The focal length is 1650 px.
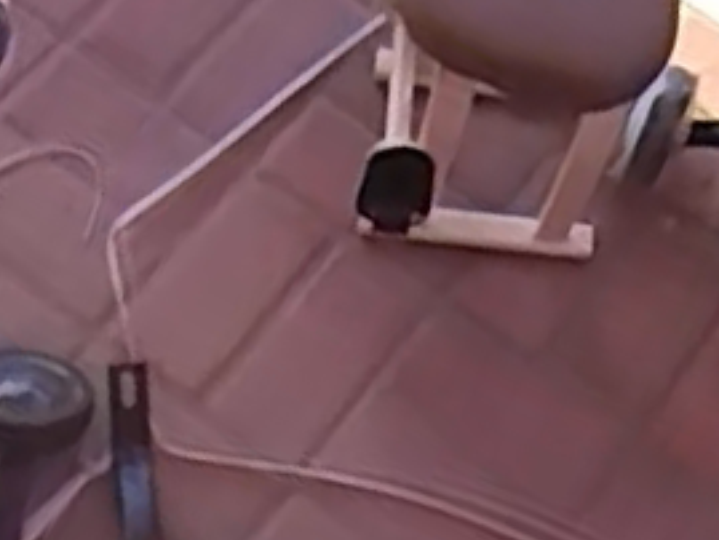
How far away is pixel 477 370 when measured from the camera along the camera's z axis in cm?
141.9

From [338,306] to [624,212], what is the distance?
0.268 m

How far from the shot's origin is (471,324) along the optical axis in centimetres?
142.3

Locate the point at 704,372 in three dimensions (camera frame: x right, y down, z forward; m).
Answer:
(0.288, 0.086, 1.378)

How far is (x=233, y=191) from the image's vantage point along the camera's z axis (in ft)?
4.705

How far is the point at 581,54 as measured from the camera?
1.212m

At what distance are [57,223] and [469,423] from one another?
391 mm

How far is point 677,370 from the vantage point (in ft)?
4.559

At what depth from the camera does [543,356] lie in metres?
1.412

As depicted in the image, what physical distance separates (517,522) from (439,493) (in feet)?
0.216

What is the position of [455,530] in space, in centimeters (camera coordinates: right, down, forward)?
(7.7, 20.7, 132.0)

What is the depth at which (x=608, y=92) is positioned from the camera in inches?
47.77

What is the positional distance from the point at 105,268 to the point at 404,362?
27.2cm

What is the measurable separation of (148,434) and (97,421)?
0.043 metres

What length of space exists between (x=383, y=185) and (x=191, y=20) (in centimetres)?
30.7

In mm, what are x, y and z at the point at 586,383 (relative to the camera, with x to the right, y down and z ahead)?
(192, 96, 1397)

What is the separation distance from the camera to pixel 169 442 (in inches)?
52.07

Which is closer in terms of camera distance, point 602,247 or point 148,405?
point 148,405

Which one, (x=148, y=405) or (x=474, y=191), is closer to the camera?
(x=148, y=405)

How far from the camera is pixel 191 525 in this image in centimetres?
132.7
